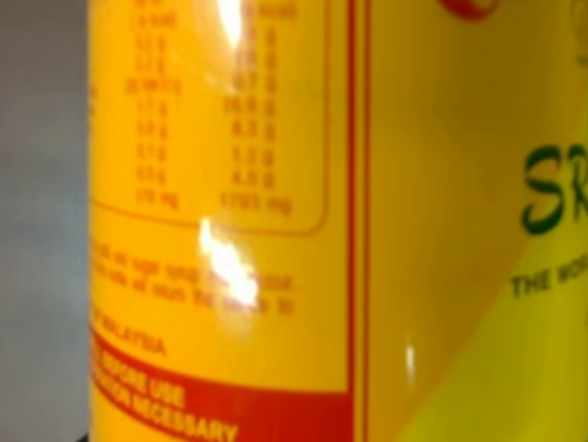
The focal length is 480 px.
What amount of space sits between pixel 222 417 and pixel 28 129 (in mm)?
287

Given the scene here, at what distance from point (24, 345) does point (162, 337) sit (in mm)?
230

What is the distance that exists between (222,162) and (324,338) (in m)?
0.023

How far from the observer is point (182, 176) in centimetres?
5.9

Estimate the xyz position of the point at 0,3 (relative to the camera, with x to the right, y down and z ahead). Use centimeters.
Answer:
(-18.9, -14.2, 33.1)

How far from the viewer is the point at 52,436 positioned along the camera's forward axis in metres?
0.236

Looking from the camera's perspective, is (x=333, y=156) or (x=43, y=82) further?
(x=43, y=82)

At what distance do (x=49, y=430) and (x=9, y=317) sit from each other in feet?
0.204

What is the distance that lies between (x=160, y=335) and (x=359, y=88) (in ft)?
0.126

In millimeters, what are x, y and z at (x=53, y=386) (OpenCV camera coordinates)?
(-114, 80, 243)

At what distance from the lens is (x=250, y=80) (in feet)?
0.179

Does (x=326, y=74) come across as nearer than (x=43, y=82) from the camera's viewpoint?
Yes

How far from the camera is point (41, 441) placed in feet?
0.778

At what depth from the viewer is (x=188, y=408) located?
0.059m

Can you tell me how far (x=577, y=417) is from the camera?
0.059 metres

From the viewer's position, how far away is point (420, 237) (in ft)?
0.173

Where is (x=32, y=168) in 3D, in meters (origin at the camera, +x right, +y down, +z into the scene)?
(-0.145, -0.030, 0.285)

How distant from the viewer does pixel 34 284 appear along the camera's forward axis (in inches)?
10.35

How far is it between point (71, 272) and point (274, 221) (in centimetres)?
23.4

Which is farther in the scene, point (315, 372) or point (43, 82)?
point (43, 82)

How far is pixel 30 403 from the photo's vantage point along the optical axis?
24.4 cm
